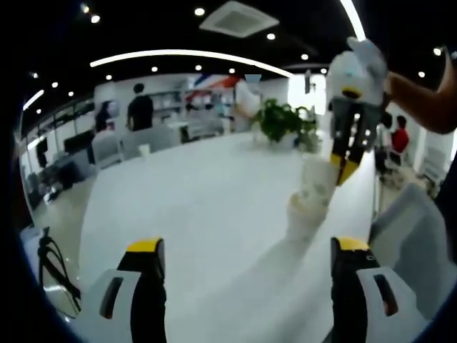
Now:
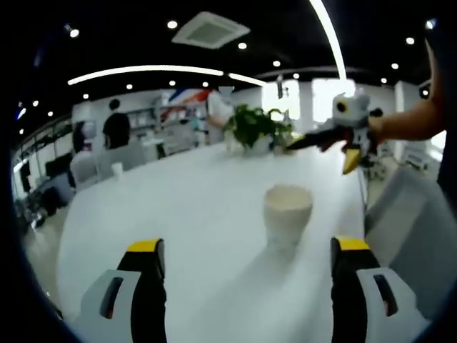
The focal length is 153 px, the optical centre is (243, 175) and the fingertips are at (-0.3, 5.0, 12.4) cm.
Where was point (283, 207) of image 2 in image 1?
[301, 204]
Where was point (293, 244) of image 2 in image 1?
[304, 240]
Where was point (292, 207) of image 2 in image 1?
[308, 204]
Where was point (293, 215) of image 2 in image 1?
[308, 211]
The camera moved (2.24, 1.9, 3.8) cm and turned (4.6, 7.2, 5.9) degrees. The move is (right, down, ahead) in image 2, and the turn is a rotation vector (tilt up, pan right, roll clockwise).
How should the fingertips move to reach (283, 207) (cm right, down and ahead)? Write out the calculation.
Same point in image 1: (301, 204)
Lens distortion: small
With the camera's turn undone = (301, 204) rotated by (-4.6, -7.2, -5.9) degrees = (284, 210)
Parallax in y = 210 − 207 = 3 px, too small to triangulate
Estimated depth ≈ 19.2 cm
Right of the camera ≈ 5.2 cm
Down from the camera ≈ 4.2 cm
From the fingertips = (right, down, depth) − fingertips = (5.2, 4.2, 19.2) − (-0.3, 5.0, 12.4) = (5.5, -0.8, 6.8) cm
Between the fingers? no
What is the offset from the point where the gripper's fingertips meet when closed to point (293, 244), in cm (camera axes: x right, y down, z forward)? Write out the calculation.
Same point in image 1: (304, 240)
Lens distortion: too large to triangulate
Estimated depth ≈ 23.2 cm
Right of the camera ≈ 8.4 cm
Down from the camera ≈ 11.9 cm
From the fingertips = (right, down, depth) − fingertips = (8.4, 11.9, 23.2) − (-0.3, 5.0, 12.4) = (8.7, 6.9, 10.8) cm
Between the fingers? no
